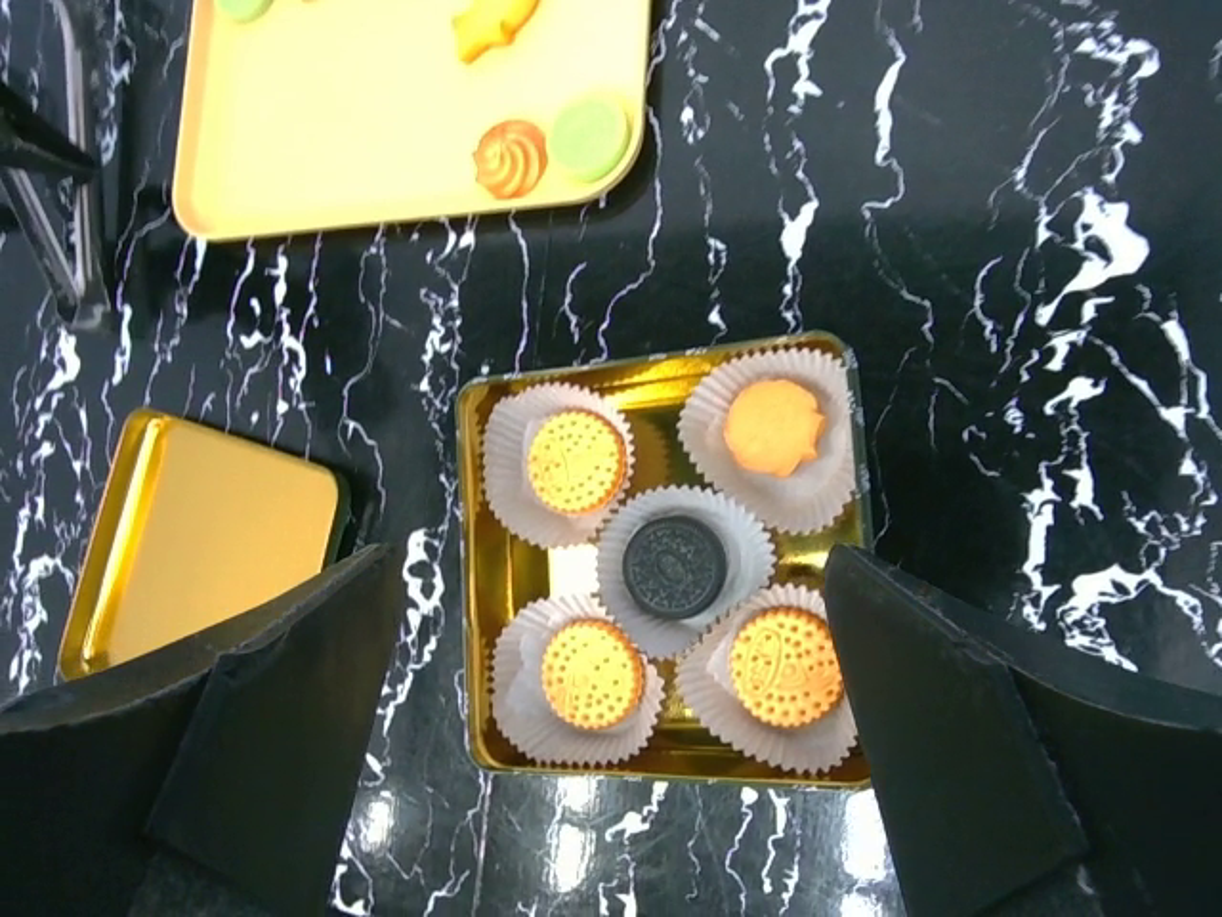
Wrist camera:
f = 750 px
How broad is the orange waffle cookie at <579, 453>? (in mm) Answer in JSON.
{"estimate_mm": 48}
between the gold tin at <506, 572> and the orange tray at <337, 113> which is further from camera
Answer in JSON.
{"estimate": "orange tray"}
